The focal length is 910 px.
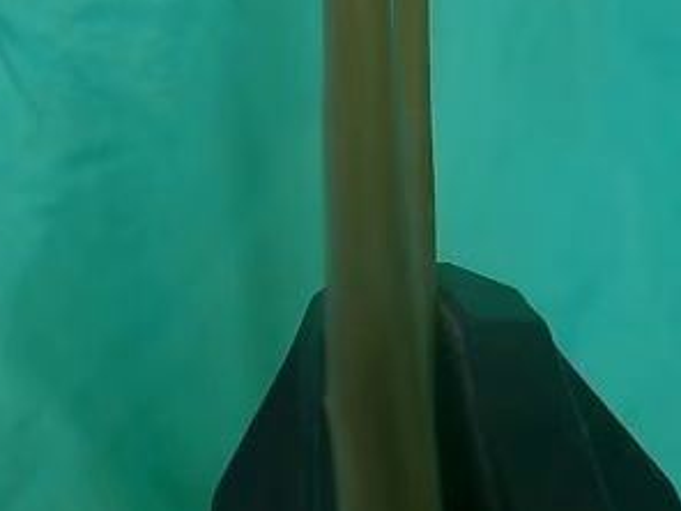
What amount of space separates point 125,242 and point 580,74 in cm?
8.7

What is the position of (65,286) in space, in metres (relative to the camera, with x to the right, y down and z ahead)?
(-0.044, 0.005, 0.147)

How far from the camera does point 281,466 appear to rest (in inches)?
2.69

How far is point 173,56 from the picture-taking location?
0.164 metres

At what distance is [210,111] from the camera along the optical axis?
0.161 metres

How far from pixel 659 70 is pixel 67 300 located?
0.374 ft

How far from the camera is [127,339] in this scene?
0.146 meters

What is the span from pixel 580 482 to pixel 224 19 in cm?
12.3

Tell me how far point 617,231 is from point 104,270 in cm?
8.8

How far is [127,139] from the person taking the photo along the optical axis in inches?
6.21

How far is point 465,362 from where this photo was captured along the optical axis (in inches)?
2.86

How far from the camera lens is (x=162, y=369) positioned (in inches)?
5.73

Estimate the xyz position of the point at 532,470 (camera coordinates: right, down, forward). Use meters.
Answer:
(0.014, 0.015, 0.065)

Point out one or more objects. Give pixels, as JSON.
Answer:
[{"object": "wire", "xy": [366, 118]}]

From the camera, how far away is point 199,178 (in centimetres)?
15.7
